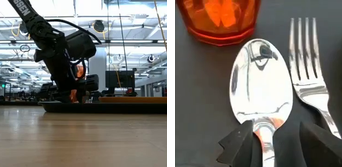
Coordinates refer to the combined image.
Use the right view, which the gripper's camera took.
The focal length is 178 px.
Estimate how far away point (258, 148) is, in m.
0.113
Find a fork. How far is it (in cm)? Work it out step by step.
Location: (310, 81)
Edges: (292, 83), (322, 76)
Span in the image = sqrt((322 - 292)**2 + (83 - 76)**2) = 31 px
Real span ~ 2.5 cm
Depth = focal length * real span / span in the image = 178 * 2.5 / 31 = 14.4 cm
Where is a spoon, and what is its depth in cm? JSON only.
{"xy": [260, 90], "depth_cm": 13.1}
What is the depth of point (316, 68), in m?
0.145
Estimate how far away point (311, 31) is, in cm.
16.5
